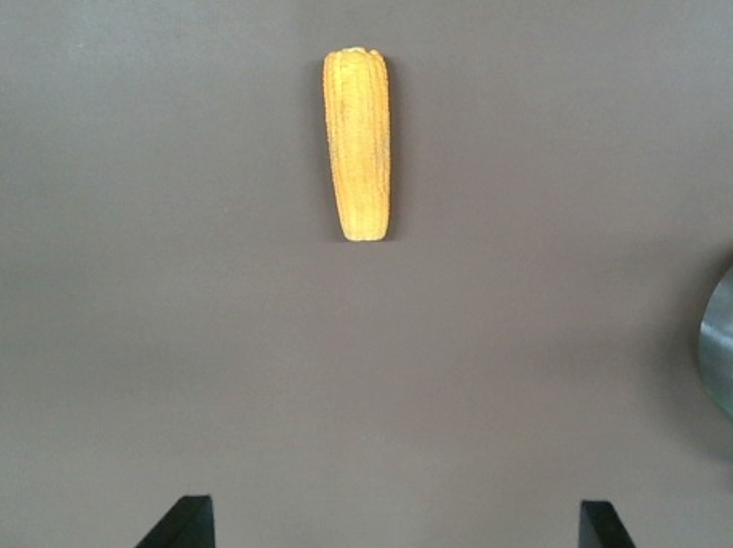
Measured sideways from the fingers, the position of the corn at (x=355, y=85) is 54 mm left.
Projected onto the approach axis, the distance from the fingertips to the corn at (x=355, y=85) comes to 340 mm.
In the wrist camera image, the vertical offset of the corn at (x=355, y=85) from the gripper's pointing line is 180 mm up.
